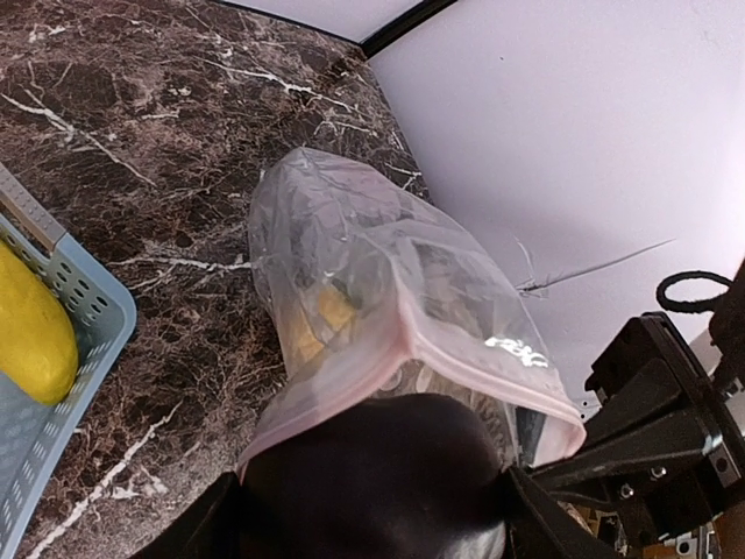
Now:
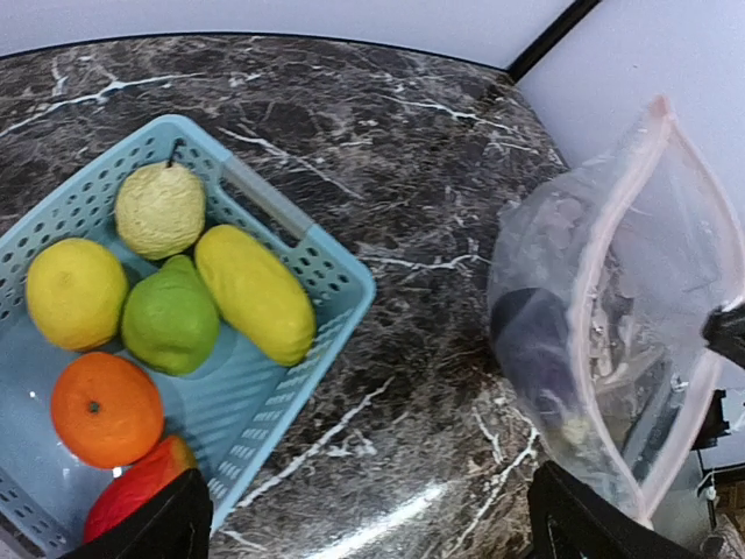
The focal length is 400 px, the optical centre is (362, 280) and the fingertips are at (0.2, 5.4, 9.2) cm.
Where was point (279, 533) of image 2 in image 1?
out of view
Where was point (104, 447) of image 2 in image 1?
out of view
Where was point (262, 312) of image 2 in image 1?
[10, 344]
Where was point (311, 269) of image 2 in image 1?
[69, 286]
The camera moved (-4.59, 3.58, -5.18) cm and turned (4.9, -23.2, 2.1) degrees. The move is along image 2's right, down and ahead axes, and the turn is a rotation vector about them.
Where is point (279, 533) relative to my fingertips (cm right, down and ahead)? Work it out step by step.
In image 1: out of view, so can't triangulate
Depth ≈ 26.0 cm
Right of the camera ≈ -6.3 cm
Down from the camera ≈ 19.4 cm
From the fingertips = (right, down, depth) - fingertips = (-6.3, 19.4, 26.0) - (0.2, 5.4, 9.2) = (-6.5, 14.0, 16.8) cm
Is that point where the fingertips would close? no
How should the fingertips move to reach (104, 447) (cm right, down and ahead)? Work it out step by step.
In image 1: out of view, so can't triangulate
Depth ≈ 18.3 cm
Right of the camera ≈ -14.9 cm
Down from the camera ≈ 9.6 cm
From the fingertips = (right, down, depth) - fingertips = (-14.9, 9.6, 18.3) - (0.2, 5.4, 9.2) = (-15.1, 4.2, 9.1) cm
Is that point where the fingertips would close? no
